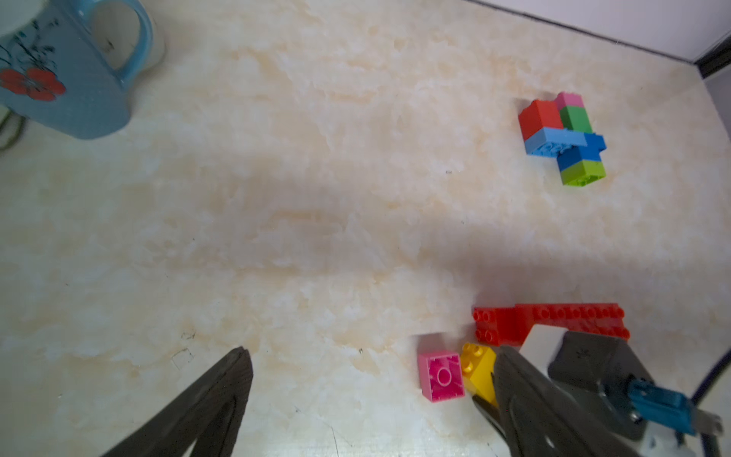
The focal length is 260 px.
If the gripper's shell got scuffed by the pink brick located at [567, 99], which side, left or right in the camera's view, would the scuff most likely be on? Right.
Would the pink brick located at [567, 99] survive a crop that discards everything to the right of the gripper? No.
